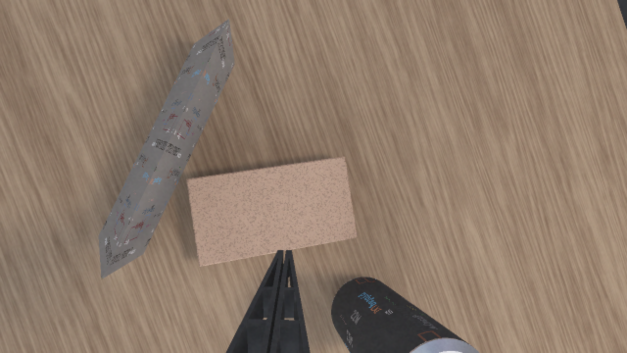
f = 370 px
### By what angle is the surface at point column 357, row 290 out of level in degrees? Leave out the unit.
90

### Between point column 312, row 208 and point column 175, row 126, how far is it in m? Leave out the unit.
0.11

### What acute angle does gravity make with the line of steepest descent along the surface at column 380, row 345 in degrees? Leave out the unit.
0

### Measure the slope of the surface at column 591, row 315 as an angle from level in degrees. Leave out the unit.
0

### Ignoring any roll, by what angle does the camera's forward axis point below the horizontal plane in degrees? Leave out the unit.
80

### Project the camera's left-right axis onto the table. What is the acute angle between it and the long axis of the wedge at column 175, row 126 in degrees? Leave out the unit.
66

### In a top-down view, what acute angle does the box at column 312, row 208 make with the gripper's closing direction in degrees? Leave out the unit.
10

